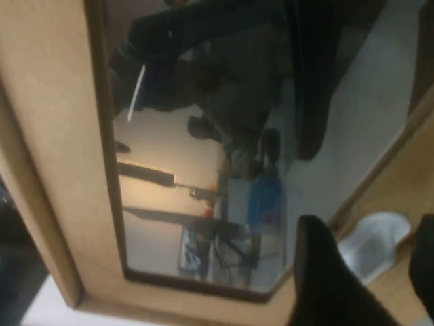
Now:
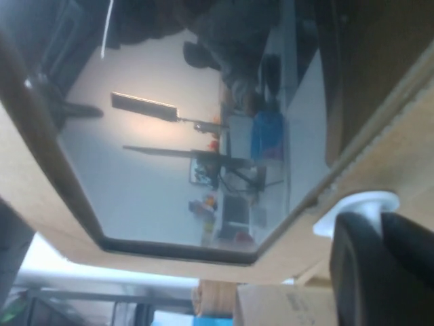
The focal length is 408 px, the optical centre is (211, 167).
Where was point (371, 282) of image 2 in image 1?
on the gripper
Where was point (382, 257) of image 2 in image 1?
on the gripper
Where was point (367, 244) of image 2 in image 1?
on the gripper
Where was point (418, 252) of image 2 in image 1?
on the gripper
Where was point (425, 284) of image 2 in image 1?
on the gripper
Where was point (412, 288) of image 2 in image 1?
on the gripper
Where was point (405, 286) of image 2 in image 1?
on the gripper
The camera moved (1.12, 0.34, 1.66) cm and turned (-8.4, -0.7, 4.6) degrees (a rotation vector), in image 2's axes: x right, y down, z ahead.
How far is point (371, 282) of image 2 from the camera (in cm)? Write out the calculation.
Same point in image 1: it moves with the camera, so can't triangulate
Depth ≈ 6.8 cm
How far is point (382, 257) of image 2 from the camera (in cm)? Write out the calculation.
Same point in image 1: it moves with the camera, so can't triangulate
Depth ≈ 8.1 cm
